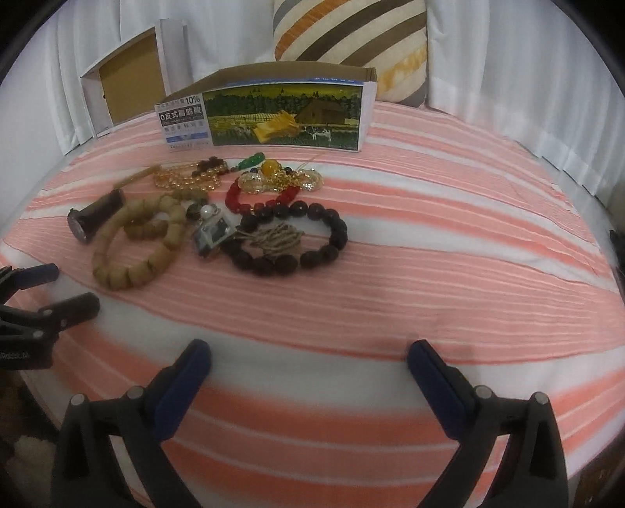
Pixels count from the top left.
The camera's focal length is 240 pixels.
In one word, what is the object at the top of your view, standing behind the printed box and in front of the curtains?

Cushion

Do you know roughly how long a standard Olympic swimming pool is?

An Olympic swimming pool is 50 metres long.

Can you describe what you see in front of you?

I see a table covered with a striped cloth, with several beaded bracelets and a printed box on it, white curtains and a cushion behind, and dark gripper fingers at the near edge.

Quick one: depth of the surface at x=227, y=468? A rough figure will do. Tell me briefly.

I'd estimate 0.07 m.

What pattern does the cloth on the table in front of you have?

Pinkish-orange and white stripes

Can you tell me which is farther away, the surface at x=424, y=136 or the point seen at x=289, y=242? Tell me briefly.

The surface at x=424, y=136 is further away.

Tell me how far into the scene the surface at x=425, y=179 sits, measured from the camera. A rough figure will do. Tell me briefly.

0.22 m from the camera.

